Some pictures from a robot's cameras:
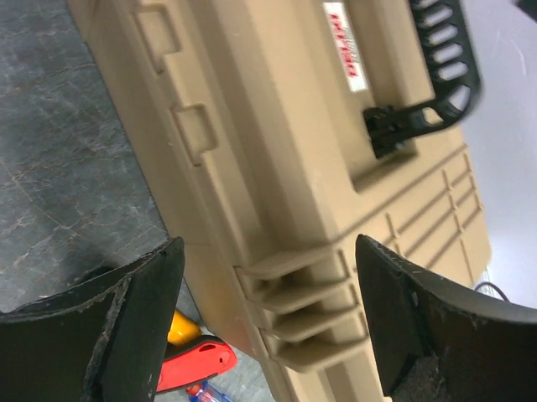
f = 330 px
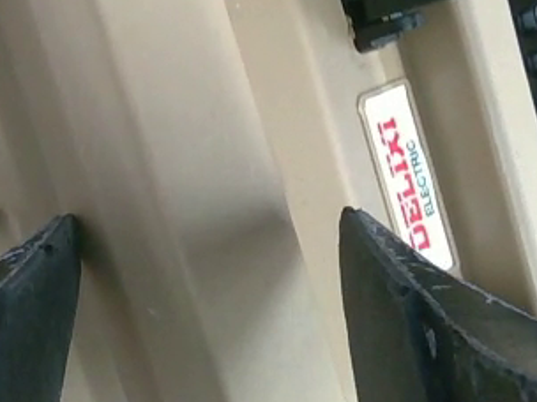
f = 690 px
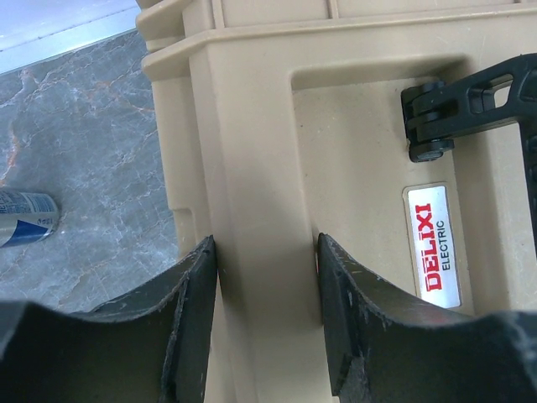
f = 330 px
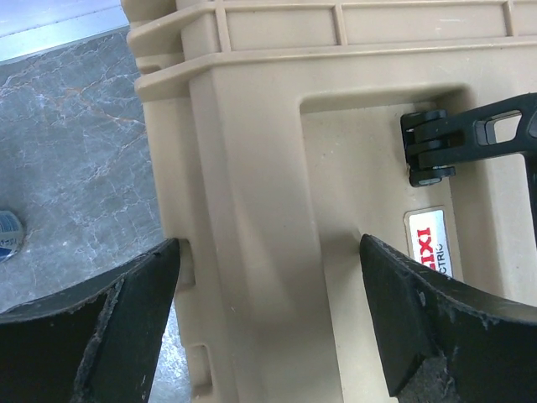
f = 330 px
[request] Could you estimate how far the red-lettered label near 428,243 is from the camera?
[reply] 0.169 meters
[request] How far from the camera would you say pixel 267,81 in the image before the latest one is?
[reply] 0.138 meters
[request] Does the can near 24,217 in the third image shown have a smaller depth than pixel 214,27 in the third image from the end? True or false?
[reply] false
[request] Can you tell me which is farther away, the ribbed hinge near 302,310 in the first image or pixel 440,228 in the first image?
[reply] pixel 440,228 in the first image
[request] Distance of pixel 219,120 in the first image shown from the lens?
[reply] 0.165 meters
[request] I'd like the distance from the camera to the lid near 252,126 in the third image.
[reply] 0.136 meters
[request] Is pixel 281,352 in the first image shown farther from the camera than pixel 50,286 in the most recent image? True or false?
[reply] false
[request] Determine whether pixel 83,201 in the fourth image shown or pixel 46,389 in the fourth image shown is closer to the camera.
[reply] pixel 46,389 in the fourth image shown
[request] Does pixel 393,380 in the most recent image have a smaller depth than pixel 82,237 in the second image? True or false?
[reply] true
